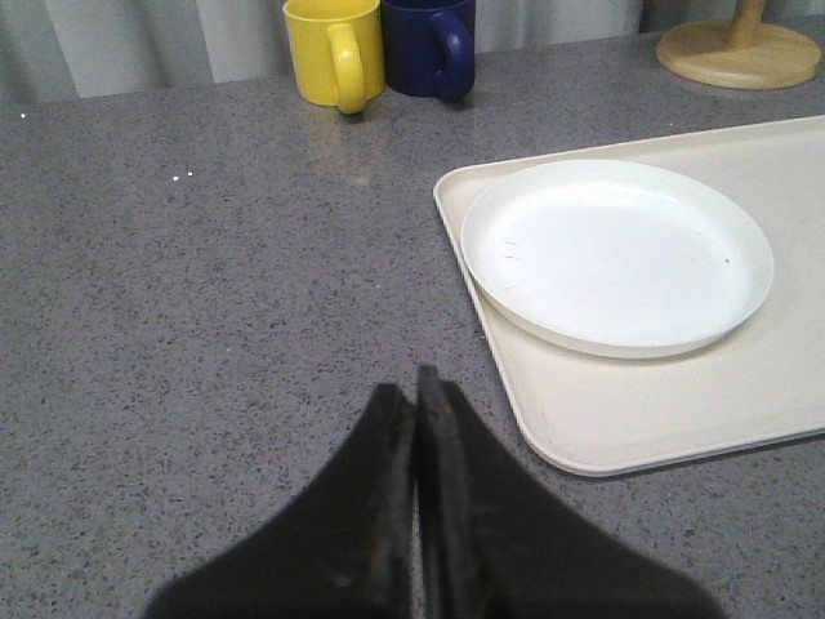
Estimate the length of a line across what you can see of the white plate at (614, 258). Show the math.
Physical span ≈ 18.1 cm
Edge pixels: (462, 230), (769, 286)
Span in the image = √((769 - 462)² + (286 - 230)²) = 312 px
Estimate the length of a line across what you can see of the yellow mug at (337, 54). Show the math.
Physical span ≈ 8.3 cm
Edge pixels: (292, 58), (382, 52)
Span in the image = √((382 - 292)² + (58 - 52)²) = 90 px
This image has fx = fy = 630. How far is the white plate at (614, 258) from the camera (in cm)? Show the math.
Depth = focal length × physical span / span in the image = 630 × 18.1 / 312 = 36.5 cm
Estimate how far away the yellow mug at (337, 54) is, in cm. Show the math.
Depth = focal length × physical span / span in the image = 630 × 8.3 / 90 = 58.1 cm
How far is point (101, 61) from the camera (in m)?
0.63
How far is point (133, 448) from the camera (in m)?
0.32
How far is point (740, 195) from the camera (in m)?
0.45
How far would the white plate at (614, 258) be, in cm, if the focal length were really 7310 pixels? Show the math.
Depth = focal length × physical span / span in the image = 7310 × 18.1 / 312 = 424.1 cm
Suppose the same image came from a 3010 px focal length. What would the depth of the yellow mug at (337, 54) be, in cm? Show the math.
Depth = focal length × physical span / span in the image = 3010 × 8.3 / 90 = 277.6 cm
